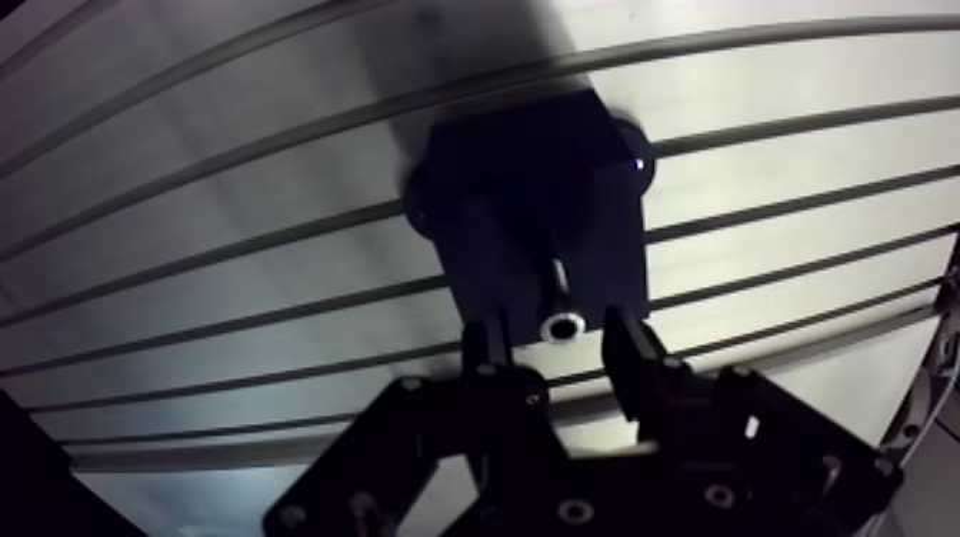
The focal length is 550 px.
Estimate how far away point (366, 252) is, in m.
0.279
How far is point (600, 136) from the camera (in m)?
0.189
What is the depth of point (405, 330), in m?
0.314
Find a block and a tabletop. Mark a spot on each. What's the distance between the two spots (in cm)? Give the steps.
Block: pixel (500, 186), depth ≈ 18.0 cm
Tabletop: pixel (800, 186), depth ≈ 25.1 cm
Gap across the image ≈ 17.1 cm
Depth gap = 25.1 - 18.0 = 7.1 cm
Distance = sqrt(gap across the image^2 + depth gap^2) = sqrt(17.1^2 + 7.1^2) = 18.5 cm
